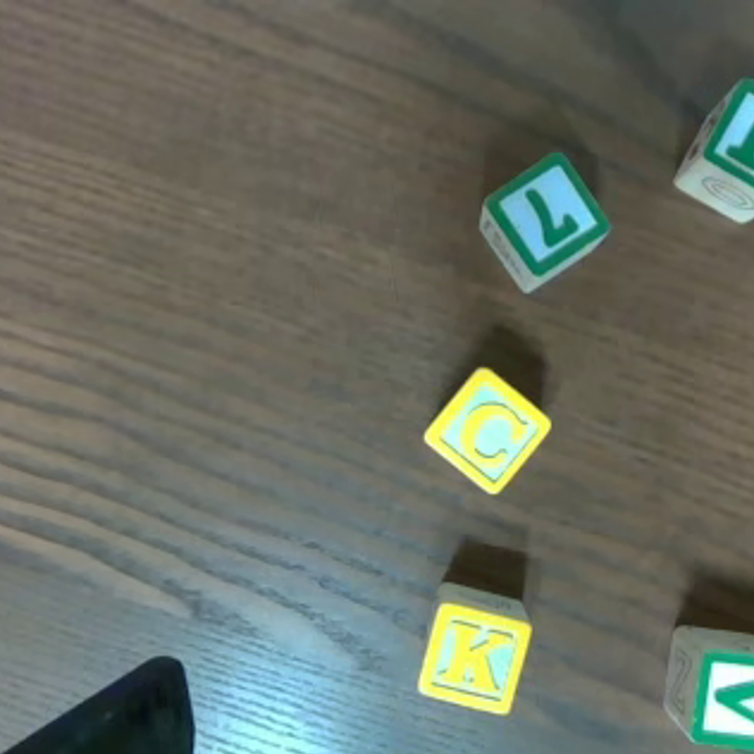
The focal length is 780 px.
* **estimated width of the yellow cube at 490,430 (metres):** 0.030
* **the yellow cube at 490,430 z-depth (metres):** 0.243
